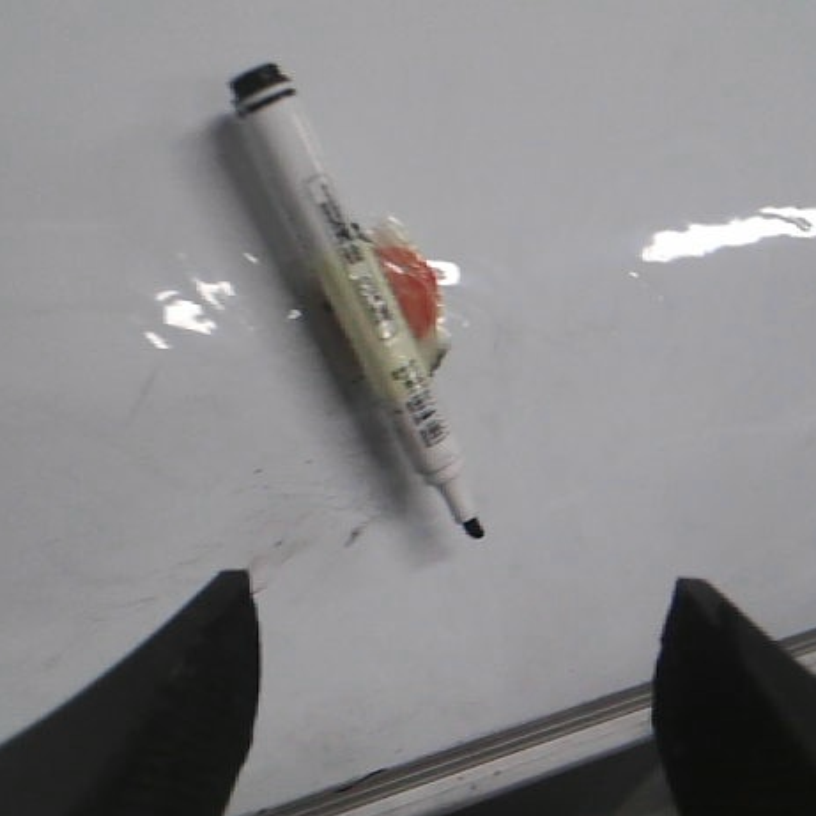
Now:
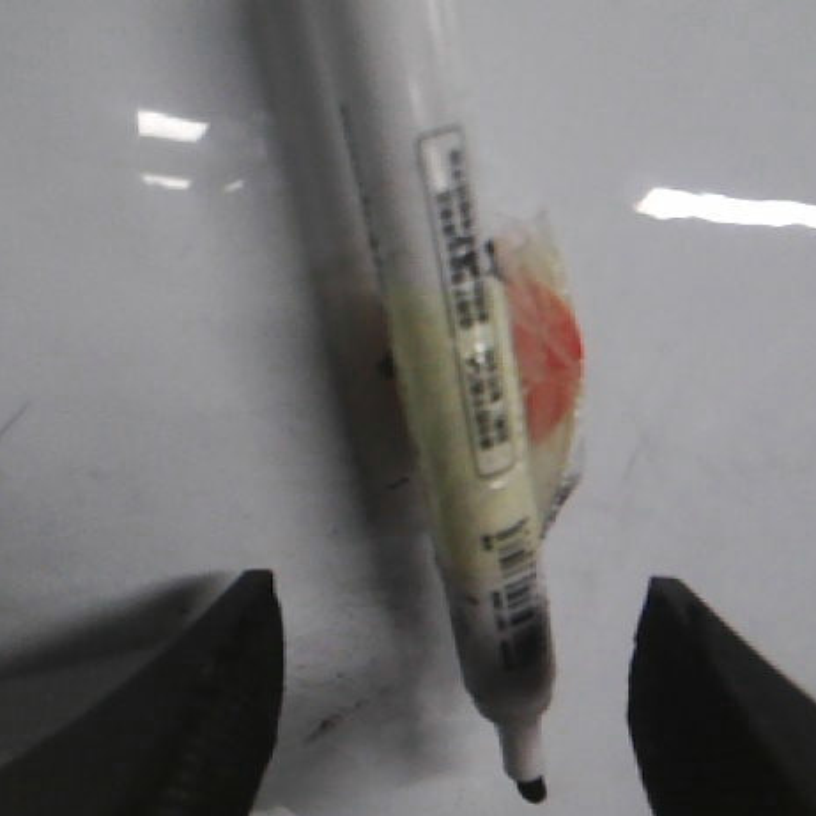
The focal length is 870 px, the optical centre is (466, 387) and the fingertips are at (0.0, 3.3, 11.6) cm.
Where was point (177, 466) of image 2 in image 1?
[237, 388]
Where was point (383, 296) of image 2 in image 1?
[312, 264]
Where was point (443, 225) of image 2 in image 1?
[326, 218]
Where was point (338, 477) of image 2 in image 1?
[323, 380]
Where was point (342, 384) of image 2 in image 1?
[313, 329]
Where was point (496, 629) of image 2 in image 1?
[415, 424]
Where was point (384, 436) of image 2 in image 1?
[343, 353]
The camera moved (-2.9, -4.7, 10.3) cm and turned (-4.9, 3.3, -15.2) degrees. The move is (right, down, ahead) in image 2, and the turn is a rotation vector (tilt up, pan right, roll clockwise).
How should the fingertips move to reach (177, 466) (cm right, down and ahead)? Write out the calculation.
Same point in image 1: (237, 388)
Lens distortion: small
With the camera's turn undone = (237, 388) rotated by (4.9, -3.3, 15.2) degrees = (199, 245)
Shift in y = 245 - 466 = -221 px
Pixels from centre = 245 - 387 = -142 px
Depth = (focal length * move down - pixels from centre * move ahead) / shift = (870 * (-4.7) - (-142) * 10.3) / (-221) = (-4089 - (-1462.6)) / (-221) = -2626.4 / (-221) = 11.9 cm
Right of the camera = (x - centre x) * depth / focal length = (177 - 466) * 11.9 / 870 = -4.0 cm
Down from the camera = (y - centre y) * depth / focal length = (466 - 387) * 11.9 / 870 = 1.1 cm
From the fingertips = (right, down, depth) - fingertips = (-4.0, 1.1, 11.9) - (0.0, 3.3, 11.6) = (-4.0, -2.2, 0.3) cm
Is that point where the fingertips would close? no
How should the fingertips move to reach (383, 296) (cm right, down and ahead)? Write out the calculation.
Same point in image 1: (312, 264)
Lens distortion: small
With the camera's turn undone = (312, 264) rotated by (4.9, -3.3, 15.2) degrees = (306, 142)
Shift in y = 142 - 296 = -154 px
Pixels from centre = 142 - 387 = -245 px
Depth = (focal length * move down - pixels from centre * move ahead) / shift = (870 * (-4.7) - (-245) * 10.3) / (-154) = (-4089 - (-2523.5)) / (-154) = -1565.5 / (-154) = 10.2 cm
Right of the camera = (x - centre x) * depth / focal length = (383 - 466) * 10.2 / 870 = -1.0 cm
Down from the camera = (y - centre y) * depth / focal length = (296 - 387) * 10.2 / 870 = -1.1 cm
From the fingertips = (right, down, depth) - fingertips = (-1.0, -1.1, 10.2) - (0.0, 3.3, 11.6) = (-1.0, -4.4, -1.4) cm
Is that point where the fingertips would close? no
